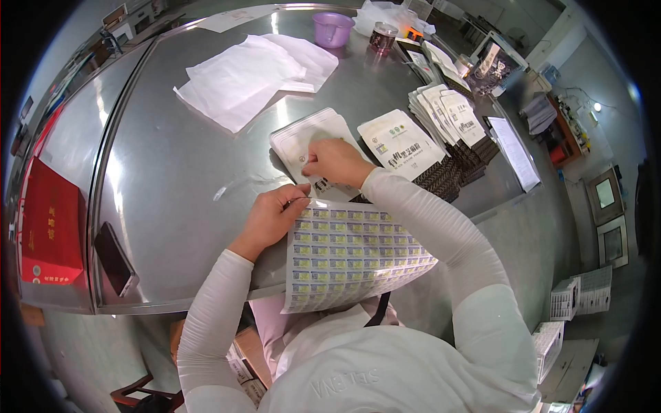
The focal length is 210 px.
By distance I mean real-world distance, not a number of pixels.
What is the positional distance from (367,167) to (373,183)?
4.2 cm

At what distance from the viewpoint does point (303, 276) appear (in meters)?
0.31

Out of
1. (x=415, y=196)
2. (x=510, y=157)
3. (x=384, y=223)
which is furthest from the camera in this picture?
(x=510, y=157)

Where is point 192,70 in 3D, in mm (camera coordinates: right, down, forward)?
(-421, -436, 439)

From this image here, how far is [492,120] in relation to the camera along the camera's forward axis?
55.7 centimetres

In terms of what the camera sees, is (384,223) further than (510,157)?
No

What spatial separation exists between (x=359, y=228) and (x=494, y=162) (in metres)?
1.34

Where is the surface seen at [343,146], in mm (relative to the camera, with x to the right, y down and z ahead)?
(22, -104, 327)

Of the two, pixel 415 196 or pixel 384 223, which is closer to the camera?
pixel 415 196

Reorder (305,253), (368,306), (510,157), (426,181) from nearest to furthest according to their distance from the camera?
(305,253) → (426,181) → (368,306) → (510,157)

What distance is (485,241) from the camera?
8.88 inches

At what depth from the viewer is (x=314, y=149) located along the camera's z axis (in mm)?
331

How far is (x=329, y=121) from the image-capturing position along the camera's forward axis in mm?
378

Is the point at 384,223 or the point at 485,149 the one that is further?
the point at 485,149

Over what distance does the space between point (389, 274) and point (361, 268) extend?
59 mm

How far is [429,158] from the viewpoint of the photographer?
43.5 centimetres

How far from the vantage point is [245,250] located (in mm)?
269

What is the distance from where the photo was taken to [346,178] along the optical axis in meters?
0.30

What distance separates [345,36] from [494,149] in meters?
0.59

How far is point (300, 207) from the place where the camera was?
32.2cm

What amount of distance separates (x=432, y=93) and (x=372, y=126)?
0.23 metres

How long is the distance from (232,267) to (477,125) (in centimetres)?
71.0

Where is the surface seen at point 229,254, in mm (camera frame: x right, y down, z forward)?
(-135, 57, 260)
